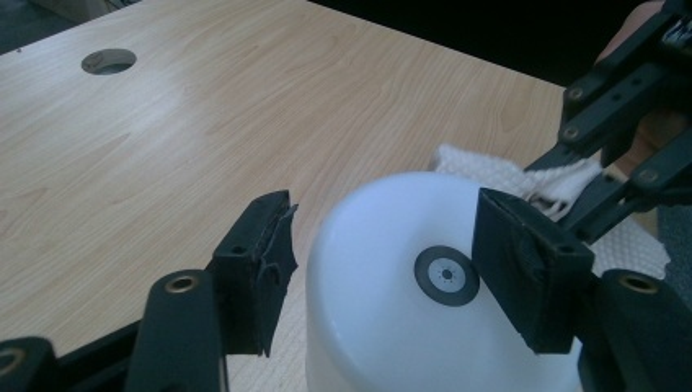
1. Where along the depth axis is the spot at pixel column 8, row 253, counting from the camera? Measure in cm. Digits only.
21.9
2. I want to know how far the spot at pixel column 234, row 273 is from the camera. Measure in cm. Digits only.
7.1
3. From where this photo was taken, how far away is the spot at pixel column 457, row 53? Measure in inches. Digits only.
16.8
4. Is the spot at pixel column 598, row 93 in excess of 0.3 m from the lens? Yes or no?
No
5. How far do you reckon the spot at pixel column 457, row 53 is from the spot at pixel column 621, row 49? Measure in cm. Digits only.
29.3
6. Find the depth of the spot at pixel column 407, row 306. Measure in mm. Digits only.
97
